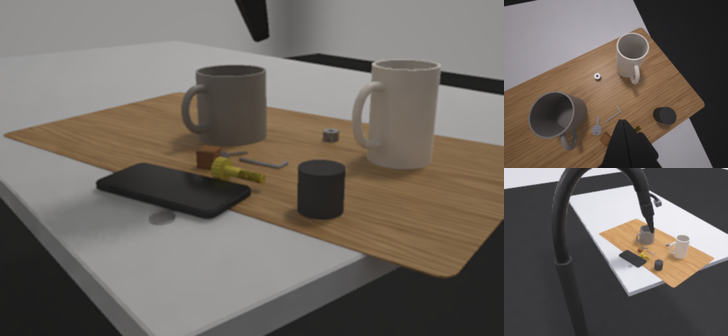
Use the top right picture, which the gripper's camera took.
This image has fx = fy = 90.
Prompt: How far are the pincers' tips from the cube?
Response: 12.8 cm

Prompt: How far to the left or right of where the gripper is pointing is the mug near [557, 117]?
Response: left by 17.0 cm

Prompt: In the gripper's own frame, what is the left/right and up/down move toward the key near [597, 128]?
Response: left by 6.1 cm / down by 6.2 cm

